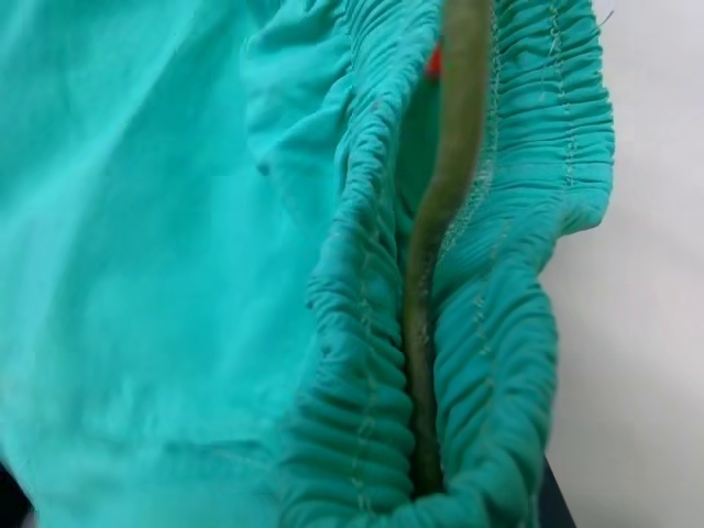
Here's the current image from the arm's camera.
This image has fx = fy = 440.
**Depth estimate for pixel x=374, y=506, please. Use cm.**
7.7

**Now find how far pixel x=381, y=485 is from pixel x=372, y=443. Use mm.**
8

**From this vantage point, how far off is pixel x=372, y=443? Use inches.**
3.2

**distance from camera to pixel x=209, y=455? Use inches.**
4.6

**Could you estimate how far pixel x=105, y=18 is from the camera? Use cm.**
13.9

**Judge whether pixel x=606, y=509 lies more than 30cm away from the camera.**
No

